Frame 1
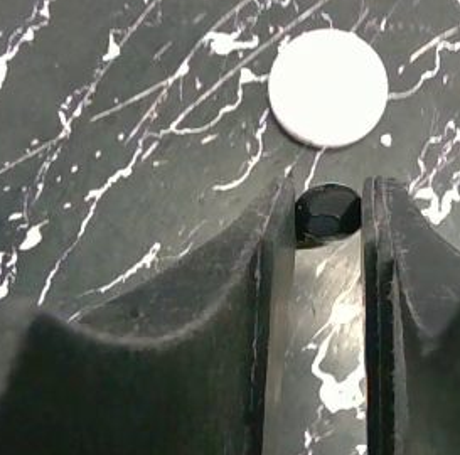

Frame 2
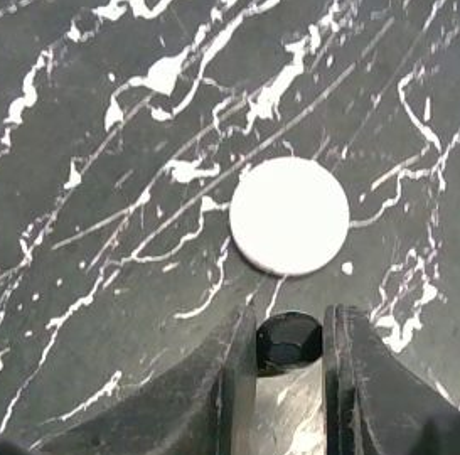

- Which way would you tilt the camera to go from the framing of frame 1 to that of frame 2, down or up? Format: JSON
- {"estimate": "up"}
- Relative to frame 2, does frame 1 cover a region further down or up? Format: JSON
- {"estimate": "down"}
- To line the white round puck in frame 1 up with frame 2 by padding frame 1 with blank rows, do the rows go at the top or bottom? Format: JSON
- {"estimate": "top"}
